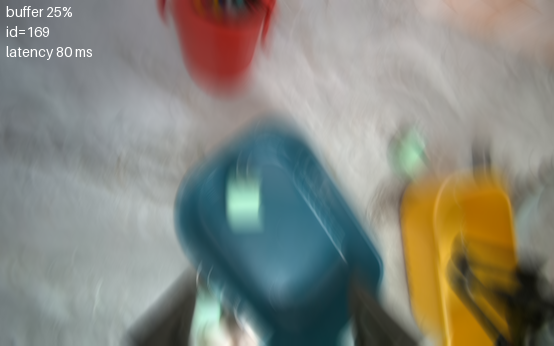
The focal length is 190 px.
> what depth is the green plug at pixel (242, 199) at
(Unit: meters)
0.232
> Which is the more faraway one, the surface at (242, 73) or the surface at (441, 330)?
surface at (441, 330)
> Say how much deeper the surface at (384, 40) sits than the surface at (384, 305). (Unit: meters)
0.248
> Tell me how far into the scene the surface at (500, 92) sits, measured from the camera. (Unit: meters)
0.393
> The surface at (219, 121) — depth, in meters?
0.254
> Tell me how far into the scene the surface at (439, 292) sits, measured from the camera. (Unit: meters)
0.273
